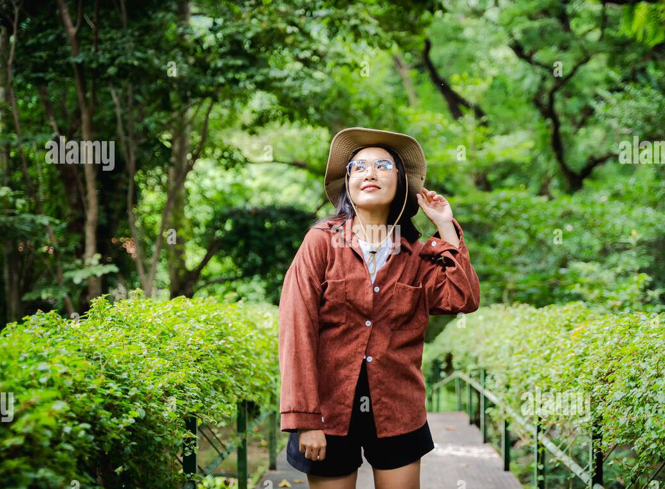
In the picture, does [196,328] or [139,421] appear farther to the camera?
[196,328]

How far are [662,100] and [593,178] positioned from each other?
628 cm

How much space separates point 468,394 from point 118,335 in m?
6.28

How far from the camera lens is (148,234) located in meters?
11.2

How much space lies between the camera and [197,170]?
14069 mm

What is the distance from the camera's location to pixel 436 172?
1105cm

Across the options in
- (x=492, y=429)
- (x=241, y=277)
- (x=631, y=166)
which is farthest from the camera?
(x=631, y=166)

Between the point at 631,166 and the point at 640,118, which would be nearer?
the point at 640,118

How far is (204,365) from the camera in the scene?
3.17 metres

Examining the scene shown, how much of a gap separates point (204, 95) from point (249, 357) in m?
4.32

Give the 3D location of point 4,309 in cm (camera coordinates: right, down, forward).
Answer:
(-486, 97, 914)

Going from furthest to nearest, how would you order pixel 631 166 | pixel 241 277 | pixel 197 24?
pixel 631 166 → pixel 241 277 → pixel 197 24

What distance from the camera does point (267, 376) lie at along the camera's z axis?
4.47m

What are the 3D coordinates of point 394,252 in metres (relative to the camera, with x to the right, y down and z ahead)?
(0.26, 0.04, 2.50)

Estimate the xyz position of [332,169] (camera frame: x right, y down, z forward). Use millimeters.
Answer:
(2, -336, 2716)

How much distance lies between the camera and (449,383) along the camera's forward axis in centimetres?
1276

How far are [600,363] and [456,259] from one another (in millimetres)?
1194

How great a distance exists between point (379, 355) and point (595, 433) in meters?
1.46

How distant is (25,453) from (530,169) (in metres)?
15.7

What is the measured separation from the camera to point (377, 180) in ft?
8.23

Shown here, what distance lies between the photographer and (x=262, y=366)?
14.1 ft

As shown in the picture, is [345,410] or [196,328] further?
[196,328]

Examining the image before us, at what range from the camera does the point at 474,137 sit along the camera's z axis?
11810mm
